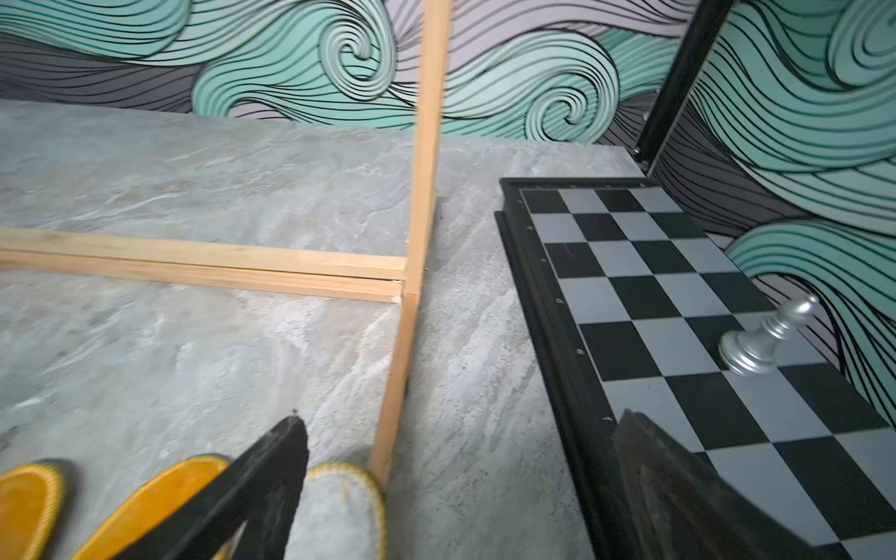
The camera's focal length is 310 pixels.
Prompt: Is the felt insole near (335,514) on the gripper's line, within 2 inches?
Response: no

